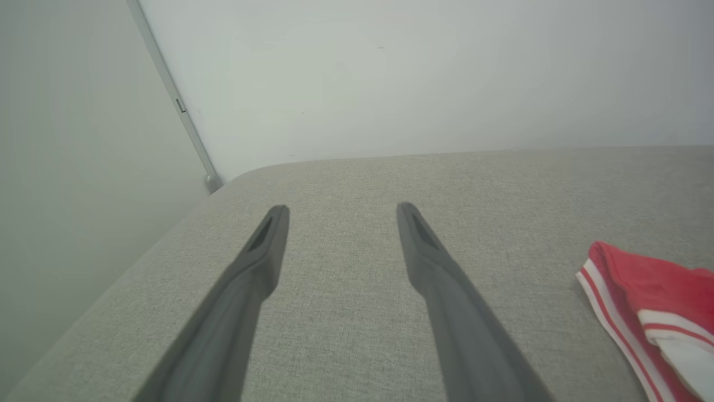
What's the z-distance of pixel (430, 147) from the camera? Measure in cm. 66.9 centimetres
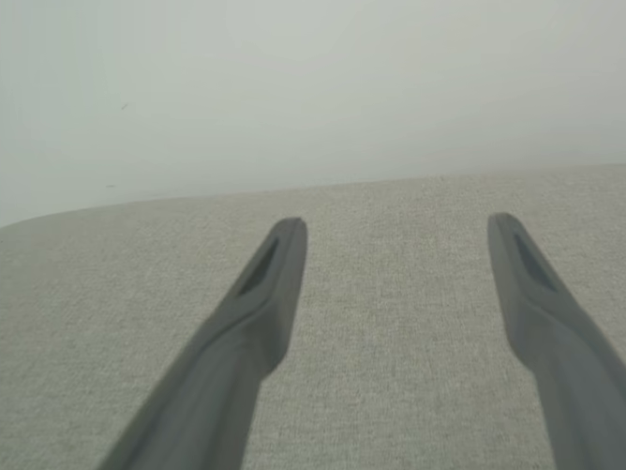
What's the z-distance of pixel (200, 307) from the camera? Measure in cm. 32.2 centimetres
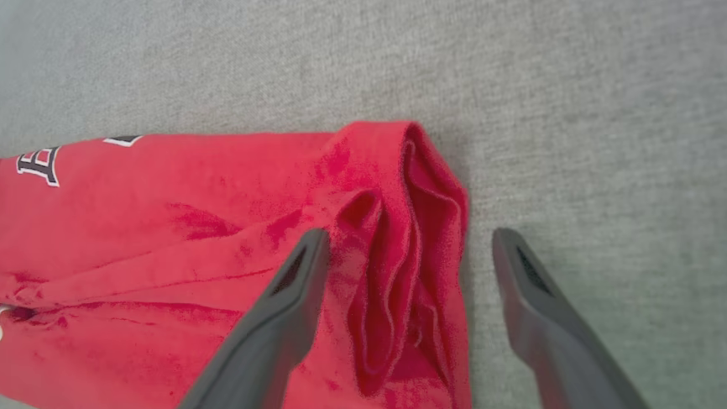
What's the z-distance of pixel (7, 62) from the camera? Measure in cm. 38.3 centimetres
